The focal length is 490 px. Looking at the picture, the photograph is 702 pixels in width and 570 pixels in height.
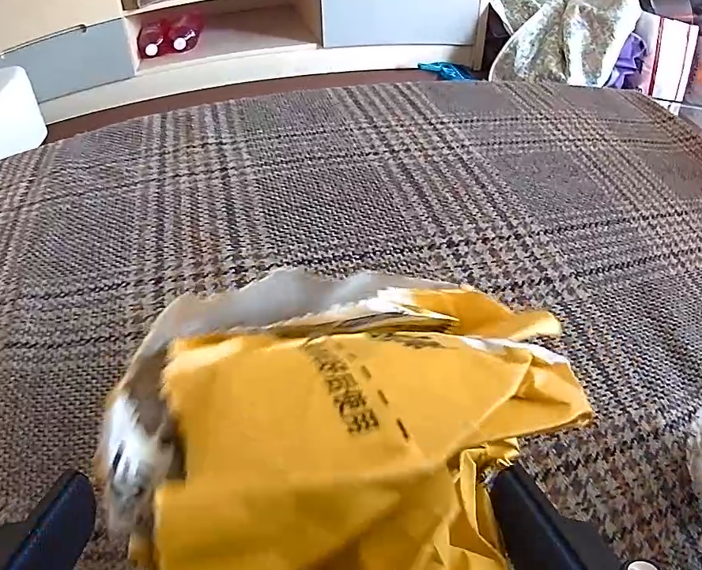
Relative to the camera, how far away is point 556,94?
333mm

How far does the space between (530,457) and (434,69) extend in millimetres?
1376

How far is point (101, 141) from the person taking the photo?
27.0cm

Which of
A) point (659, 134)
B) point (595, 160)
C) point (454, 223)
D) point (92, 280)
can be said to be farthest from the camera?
point (659, 134)

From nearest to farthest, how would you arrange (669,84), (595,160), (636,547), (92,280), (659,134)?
1. (636,547)
2. (92,280)
3. (595,160)
4. (659,134)
5. (669,84)

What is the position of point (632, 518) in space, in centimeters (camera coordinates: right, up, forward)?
(9.3, -7.1, 12.4)

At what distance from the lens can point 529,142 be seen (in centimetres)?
27.4

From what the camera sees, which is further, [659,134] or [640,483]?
[659,134]

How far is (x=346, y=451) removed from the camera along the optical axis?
6.8 cm

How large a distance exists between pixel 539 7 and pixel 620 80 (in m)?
0.318

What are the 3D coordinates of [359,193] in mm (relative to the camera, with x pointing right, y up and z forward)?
(4, 44, 229)

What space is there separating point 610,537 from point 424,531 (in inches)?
3.82

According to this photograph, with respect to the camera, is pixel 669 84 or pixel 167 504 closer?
pixel 167 504

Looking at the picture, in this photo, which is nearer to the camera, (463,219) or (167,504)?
(167,504)

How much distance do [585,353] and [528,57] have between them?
1292 mm

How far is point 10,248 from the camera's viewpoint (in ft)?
0.668

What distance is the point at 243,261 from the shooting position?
7.68 inches

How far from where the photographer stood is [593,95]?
1.128 feet

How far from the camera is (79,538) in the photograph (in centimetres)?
8.5

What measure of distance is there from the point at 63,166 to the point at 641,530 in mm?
333

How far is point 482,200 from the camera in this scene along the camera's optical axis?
230 mm

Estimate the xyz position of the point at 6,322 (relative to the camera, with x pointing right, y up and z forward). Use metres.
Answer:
(-0.146, -0.013, 0.170)

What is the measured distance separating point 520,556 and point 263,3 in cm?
167.1
